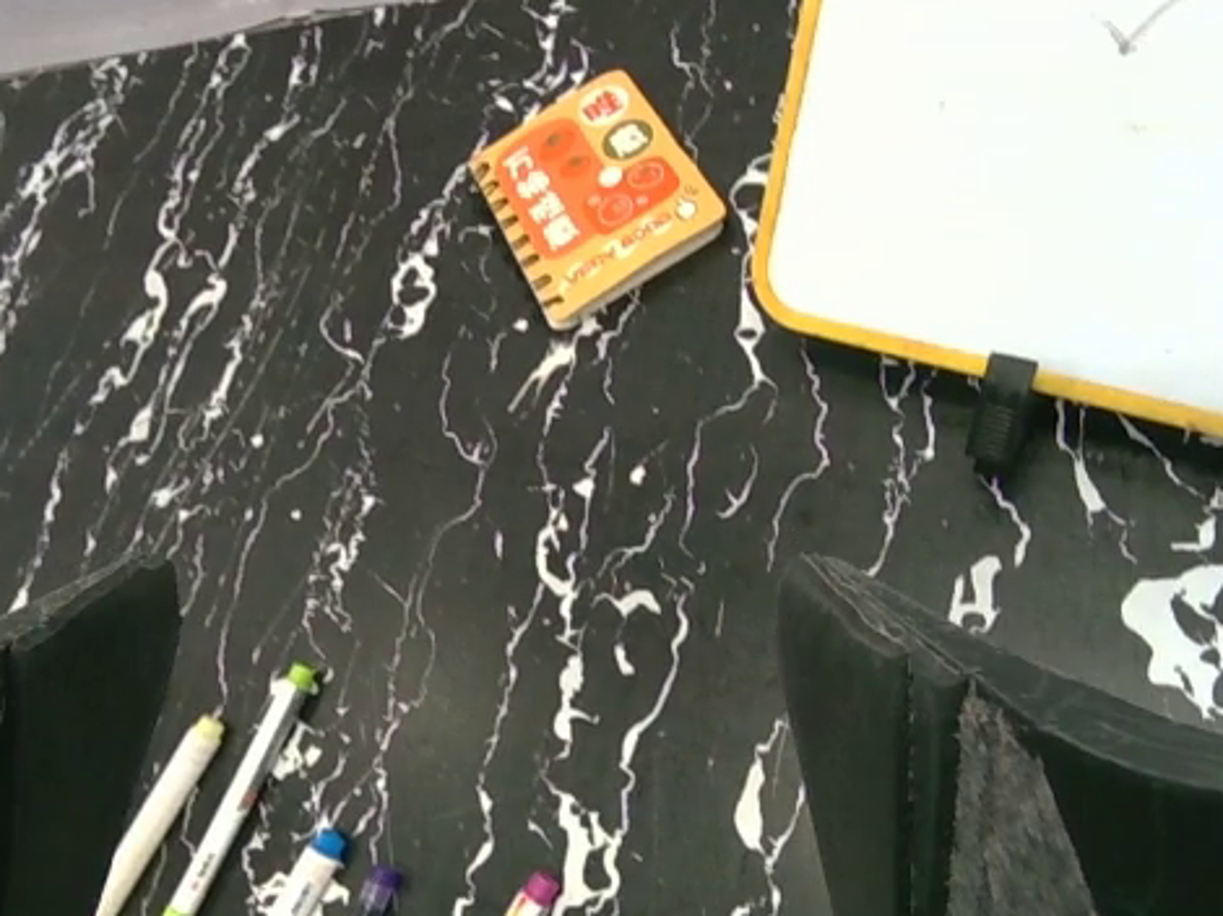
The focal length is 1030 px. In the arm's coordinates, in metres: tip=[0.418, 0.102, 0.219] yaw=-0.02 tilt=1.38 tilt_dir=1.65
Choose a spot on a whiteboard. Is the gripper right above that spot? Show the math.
Whiteboard: pixel (1102, 84)
Where the gripper would land: (791, 783)
Gap right in the picture: about 0.123 m
Gap up in the picture: about 0.159 m
Picture right, in the arm's axes = (cos(yaw), sin(yaw)) = (cos(-0.02), sin(-0.02)) = (1.000, -0.020)
Picture up, in the arm's axes = (-sin(yaw), cos(yaw)) = (0.020, 1.000)
Move = gap right * picture right + gap up * picture up = 0.123 * (1.000, -0.020) + 0.159 * (0.020, 1.000) = (0.126, 0.157) m
New position = tip + move = (0.418, 0.102) + (0.126, 0.157) = (0.544, 0.259) m
Length of the move = sqrt(0.126^2 + 0.157^2) = 0.201 m
Lined up (within 0.02 m)? 0.201 >= 0.02, so no
